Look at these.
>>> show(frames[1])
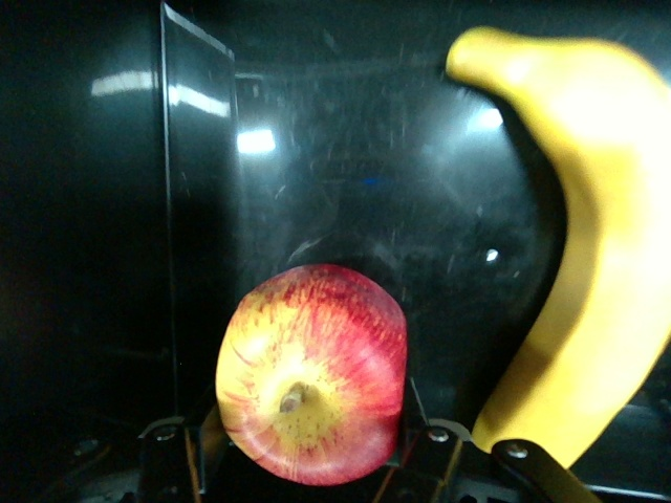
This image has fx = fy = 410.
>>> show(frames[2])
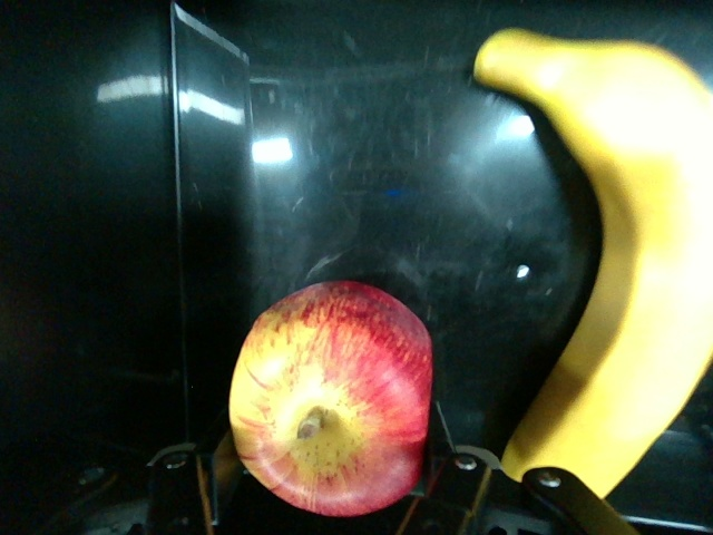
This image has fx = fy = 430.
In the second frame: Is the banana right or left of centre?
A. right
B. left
A
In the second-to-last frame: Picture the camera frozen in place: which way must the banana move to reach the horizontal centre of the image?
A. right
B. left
B
